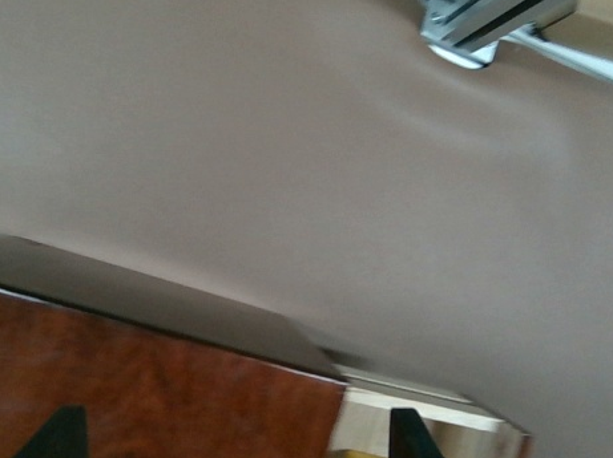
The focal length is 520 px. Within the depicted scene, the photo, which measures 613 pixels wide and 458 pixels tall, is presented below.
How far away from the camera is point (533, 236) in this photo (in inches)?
22.36

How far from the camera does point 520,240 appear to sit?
564mm

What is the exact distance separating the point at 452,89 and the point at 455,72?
0.059 feet

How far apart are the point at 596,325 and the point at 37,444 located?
2.002 feet

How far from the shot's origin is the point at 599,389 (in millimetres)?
592

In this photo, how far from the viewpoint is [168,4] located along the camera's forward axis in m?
0.473

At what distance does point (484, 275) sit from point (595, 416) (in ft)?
0.698

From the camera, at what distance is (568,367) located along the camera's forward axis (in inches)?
22.92

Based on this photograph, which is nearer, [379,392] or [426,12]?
[379,392]

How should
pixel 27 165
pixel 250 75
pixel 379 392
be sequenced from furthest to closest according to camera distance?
pixel 250 75 > pixel 27 165 > pixel 379 392

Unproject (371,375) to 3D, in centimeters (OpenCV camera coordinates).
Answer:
(6.5, 14.9, 52.7)

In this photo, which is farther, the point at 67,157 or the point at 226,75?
the point at 226,75

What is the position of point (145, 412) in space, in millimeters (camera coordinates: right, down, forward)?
(-88, 100, 272)

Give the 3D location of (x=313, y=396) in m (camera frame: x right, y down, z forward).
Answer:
(0.003, 0.096, 0.294)

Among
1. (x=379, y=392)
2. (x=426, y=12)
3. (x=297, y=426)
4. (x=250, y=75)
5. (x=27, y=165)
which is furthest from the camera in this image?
(x=426, y=12)

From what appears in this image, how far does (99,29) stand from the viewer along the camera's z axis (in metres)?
0.459

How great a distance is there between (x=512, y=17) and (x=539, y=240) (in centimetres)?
23.9

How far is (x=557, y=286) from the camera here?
22.70 inches

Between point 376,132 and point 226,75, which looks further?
point 376,132

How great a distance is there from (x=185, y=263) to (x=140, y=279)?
0.170 ft

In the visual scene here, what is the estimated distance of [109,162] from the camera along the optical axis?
0.463 metres

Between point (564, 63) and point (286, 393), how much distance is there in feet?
1.590

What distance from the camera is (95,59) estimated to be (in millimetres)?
459
